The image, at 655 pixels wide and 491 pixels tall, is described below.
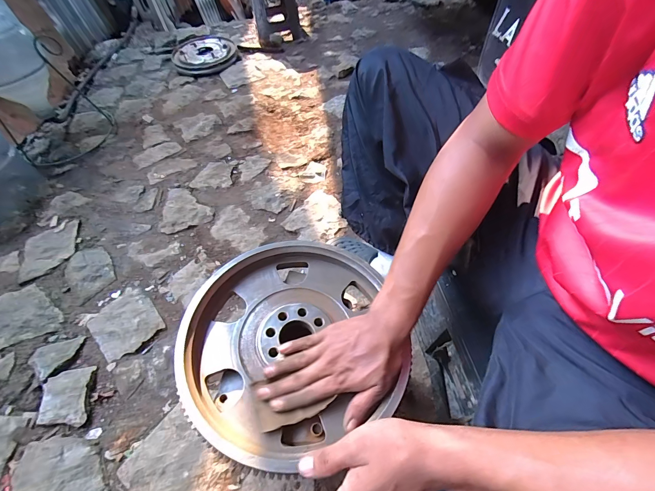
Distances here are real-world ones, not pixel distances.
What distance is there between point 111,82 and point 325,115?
3.363ft

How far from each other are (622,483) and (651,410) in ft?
0.330

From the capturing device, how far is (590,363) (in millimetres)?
305

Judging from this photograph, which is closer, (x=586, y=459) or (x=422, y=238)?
(x=586, y=459)

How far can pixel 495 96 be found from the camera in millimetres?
299

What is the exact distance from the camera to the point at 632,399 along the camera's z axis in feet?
0.896

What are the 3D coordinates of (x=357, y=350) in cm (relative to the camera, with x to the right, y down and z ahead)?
(3.7, 13.2, 39.0)

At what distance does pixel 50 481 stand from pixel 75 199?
0.776 meters

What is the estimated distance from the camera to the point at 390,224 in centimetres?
59.6

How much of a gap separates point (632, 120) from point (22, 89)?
4.807ft

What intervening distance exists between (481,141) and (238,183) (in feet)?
2.775

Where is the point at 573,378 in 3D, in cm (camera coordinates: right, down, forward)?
(24.0, 13.1, 30.6)

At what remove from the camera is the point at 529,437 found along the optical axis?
24.2 cm

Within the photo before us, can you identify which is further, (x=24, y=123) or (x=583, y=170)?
(x=24, y=123)

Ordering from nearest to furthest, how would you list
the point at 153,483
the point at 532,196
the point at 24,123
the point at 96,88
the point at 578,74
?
the point at 578,74, the point at 532,196, the point at 153,483, the point at 24,123, the point at 96,88

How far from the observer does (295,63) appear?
1.479 metres

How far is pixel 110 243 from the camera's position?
90.8 centimetres

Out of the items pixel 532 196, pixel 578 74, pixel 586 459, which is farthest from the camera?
pixel 532 196

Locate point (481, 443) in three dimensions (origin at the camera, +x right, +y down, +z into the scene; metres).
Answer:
(0.121, 0.156, 0.246)

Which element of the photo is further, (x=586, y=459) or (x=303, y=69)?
(x=303, y=69)

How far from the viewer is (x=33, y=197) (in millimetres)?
995

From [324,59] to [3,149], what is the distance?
1.256 meters

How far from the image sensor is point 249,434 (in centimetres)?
37.3
